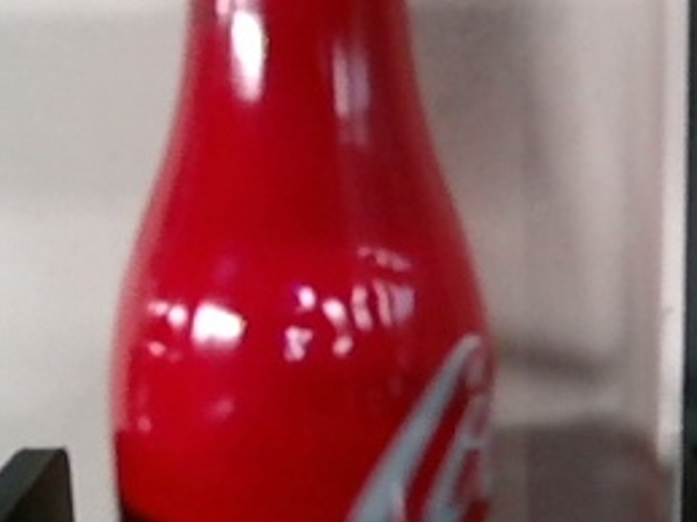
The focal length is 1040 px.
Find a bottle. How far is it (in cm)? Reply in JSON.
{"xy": [302, 345], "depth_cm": 12.6}
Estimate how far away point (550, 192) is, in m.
0.169
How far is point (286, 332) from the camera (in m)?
0.126
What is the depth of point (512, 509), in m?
0.178
